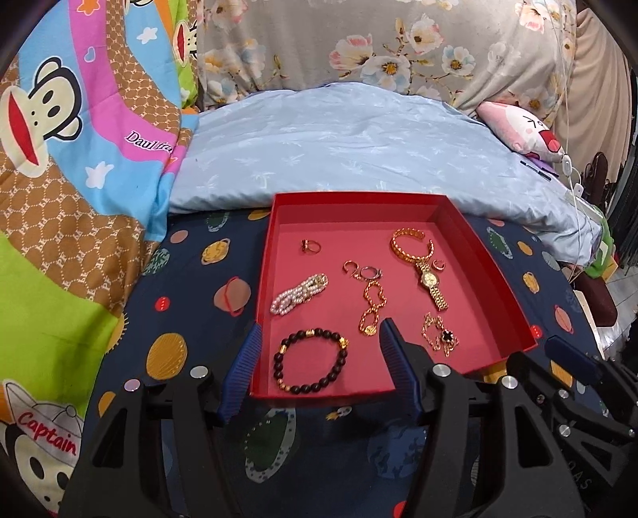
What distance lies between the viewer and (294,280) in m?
0.264

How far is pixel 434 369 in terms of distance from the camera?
0.073 m

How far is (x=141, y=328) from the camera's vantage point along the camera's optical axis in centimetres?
21.4

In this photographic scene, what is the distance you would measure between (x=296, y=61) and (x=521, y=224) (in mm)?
985

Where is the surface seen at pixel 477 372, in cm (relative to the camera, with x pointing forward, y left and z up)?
(15.0, -12.6, -9.0)

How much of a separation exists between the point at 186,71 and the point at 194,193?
657mm

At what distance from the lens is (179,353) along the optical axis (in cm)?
19.9

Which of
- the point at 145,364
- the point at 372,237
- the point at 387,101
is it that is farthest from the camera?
the point at 387,101

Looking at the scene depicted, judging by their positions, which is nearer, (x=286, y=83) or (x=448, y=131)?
(x=448, y=131)

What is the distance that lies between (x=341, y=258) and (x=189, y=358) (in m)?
0.200

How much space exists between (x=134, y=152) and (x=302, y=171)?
329 mm

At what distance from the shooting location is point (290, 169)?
374 millimetres

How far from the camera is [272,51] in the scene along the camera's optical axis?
0.722 metres

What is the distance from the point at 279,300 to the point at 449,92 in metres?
1.189

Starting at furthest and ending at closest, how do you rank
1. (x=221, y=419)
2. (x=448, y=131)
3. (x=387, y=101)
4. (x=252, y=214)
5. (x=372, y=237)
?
(x=387, y=101), (x=448, y=131), (x=252, y=214), (x=372, y=237), (x=221, y=419)

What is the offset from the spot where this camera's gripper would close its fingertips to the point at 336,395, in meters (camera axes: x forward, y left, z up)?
(0.006, -0.011, -0.051)

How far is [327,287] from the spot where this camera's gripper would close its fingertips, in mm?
129

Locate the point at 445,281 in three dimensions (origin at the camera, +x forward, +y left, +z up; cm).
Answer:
(26.3, -15.0, -2.7)

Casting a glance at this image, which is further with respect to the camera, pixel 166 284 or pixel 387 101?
pixel 387 101

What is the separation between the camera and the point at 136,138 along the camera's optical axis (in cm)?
34.5

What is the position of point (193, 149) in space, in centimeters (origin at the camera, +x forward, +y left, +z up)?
(45.5, 27.8, 24.3)

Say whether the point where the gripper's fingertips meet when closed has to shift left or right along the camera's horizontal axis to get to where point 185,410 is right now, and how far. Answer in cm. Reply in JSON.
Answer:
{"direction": "left", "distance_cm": 3.8}

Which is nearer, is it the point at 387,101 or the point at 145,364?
the point at 145,364

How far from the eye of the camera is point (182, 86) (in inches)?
22.74

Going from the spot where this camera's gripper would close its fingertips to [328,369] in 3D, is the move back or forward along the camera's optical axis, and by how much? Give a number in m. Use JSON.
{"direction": "forward", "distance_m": 0.064}

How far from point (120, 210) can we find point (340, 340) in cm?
33.8

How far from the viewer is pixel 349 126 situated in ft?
1.838
